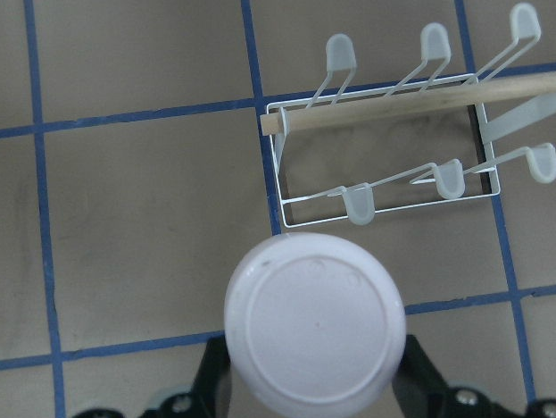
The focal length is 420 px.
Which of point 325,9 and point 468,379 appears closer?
point 468,379

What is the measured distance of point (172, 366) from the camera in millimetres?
425

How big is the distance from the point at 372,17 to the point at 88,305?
1.420 feet

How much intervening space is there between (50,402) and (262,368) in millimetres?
395

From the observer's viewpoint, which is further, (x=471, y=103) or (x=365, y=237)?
(x=365, y=237)

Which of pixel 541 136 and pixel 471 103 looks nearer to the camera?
pixel 471 103

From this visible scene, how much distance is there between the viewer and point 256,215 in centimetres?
43.8

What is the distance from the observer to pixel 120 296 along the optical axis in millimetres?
429

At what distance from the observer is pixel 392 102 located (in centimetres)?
27.0

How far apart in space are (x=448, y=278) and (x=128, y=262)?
0.336m

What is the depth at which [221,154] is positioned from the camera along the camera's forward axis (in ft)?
1.452

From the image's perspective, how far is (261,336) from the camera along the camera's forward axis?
0.432 feet

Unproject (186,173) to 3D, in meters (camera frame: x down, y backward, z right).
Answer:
(-0.037, -0.441, -0.097)

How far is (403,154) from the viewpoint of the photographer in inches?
17.54

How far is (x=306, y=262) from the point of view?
0.135 m

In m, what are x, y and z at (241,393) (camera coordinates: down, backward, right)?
(0.188, -0.425, -0.037)

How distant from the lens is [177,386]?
1.388 ft

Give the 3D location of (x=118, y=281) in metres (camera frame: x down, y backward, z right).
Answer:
(0.075, -0.431, -0.165)

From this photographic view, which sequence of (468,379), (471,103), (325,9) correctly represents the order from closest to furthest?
(471,103) < (468,379) < (325,9)

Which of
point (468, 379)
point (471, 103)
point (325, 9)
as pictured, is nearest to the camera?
point (471, 103)

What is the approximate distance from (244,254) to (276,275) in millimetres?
304

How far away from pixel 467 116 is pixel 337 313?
1.285ft

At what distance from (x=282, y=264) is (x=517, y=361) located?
1.348ft
